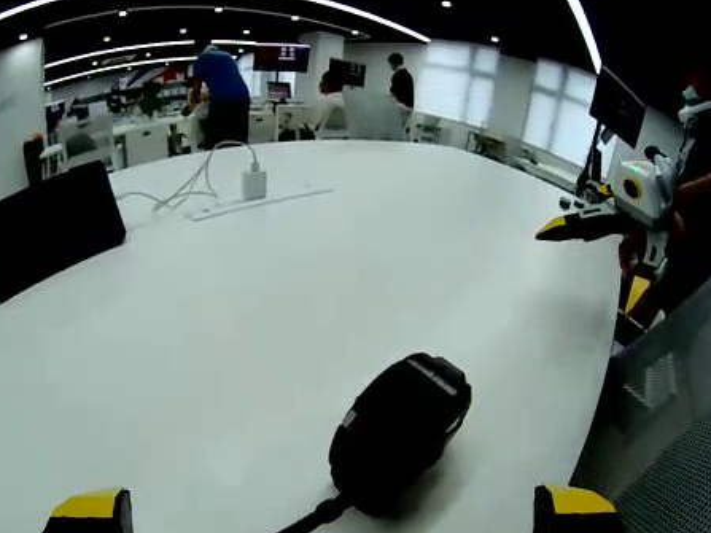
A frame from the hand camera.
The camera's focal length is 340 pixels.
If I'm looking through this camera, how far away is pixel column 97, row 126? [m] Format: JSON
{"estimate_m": 2.02}
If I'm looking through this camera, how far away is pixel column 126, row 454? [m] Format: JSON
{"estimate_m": 0.16}
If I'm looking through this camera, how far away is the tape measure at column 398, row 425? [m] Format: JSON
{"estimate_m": 0.14}
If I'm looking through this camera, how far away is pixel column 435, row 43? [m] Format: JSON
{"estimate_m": 5.13}
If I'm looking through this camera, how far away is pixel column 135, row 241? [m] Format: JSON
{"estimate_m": 0.43}
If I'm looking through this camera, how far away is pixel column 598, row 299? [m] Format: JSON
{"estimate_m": 0.47}
